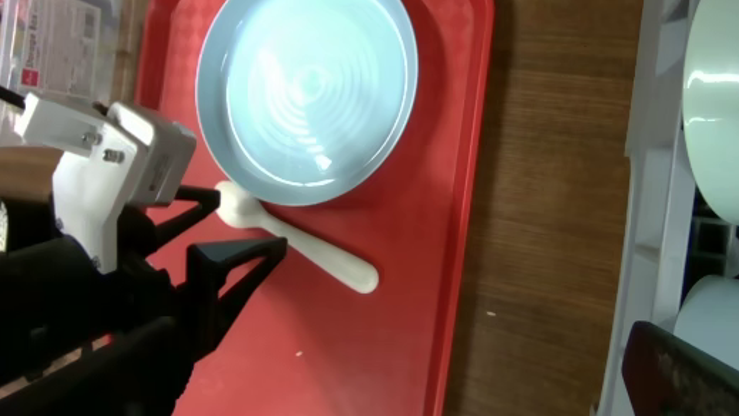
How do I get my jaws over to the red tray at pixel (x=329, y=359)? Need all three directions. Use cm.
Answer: 5.5 left / 19.4 down / 17.8 forward
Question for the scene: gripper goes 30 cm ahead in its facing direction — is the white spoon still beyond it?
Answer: No
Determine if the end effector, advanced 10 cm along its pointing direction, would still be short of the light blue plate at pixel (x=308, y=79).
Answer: Yes
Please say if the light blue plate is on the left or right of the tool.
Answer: left
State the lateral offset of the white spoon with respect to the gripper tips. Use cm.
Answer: 12.6 left
